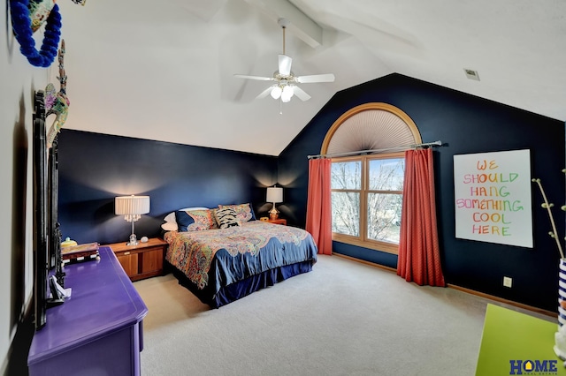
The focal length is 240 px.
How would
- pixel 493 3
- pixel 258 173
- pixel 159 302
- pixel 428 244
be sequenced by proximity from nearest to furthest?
pixel 493 3, pixel 159 302, pixel 428 244, pixel 258 173

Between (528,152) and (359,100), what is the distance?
2.41m

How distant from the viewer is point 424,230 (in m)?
3.34

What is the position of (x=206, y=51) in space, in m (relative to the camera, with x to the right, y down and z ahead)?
(-0.94, -1.67, 2.88)

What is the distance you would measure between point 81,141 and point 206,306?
2857 mm

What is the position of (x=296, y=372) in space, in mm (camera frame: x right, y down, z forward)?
(104, 1394, 1783)

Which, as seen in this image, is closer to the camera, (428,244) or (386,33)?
(386,33)

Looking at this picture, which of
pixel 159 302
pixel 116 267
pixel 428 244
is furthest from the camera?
pixel 428 244

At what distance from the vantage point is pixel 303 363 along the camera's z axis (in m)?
1.87

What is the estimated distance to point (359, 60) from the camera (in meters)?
3.48

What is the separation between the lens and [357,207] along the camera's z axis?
4398 millimetres

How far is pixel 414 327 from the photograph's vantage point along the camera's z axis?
233 cm

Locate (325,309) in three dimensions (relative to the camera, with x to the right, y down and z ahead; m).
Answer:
(0.48, 1.38, 2.67)

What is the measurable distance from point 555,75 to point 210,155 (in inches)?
177

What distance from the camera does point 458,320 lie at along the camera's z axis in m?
2.45

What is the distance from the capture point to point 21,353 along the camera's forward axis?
1.00 meters

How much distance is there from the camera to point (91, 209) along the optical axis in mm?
3379

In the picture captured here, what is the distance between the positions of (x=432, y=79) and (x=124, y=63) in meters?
3.84

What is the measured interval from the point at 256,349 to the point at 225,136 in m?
3.51

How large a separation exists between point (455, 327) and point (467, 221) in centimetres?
140

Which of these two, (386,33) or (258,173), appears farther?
(258,173)

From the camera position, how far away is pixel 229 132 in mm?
4410

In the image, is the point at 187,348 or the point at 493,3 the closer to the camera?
the point at 493,3
